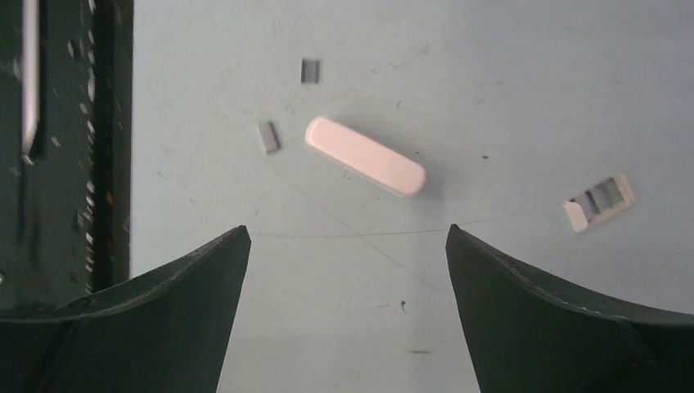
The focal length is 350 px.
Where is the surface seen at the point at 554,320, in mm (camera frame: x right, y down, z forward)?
(42, 25, 71)

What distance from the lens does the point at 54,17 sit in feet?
1.024

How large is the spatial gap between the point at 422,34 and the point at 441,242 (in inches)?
7.65

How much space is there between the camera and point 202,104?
1.049 feet

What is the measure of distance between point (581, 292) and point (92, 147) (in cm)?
37.4

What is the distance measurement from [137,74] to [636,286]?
0.510 m

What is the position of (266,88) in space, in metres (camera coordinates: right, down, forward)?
(-0.076, -0.099, 0.322)

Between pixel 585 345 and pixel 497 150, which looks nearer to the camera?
pixel 585 345

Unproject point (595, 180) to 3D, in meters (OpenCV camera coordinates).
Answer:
(0.234, -0.015, 0.334)

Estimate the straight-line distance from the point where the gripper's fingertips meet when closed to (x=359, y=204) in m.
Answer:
0.177

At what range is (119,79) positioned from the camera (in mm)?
318

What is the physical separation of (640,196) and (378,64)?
282mm

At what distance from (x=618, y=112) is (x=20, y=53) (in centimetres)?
55.0

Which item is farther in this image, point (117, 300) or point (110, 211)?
point (110, 211)

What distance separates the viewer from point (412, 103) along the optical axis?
327 mm

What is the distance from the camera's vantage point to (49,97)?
1.023ft

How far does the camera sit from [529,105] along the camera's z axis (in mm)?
332

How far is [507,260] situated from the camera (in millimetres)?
105

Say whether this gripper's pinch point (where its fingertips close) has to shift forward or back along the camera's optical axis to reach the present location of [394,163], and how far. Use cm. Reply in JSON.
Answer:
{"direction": "forward", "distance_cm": 13.1}

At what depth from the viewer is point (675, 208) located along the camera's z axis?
0.338 meters

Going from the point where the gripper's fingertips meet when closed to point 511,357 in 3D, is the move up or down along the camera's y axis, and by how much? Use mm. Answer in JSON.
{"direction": "down", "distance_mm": 24}

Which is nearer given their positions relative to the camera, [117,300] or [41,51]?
[117,300]

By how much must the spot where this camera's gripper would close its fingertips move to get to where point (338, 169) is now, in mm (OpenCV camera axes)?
(-9, -41, 176)

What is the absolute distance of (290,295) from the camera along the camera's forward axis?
324 mm

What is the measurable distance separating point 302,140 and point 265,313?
0.163m
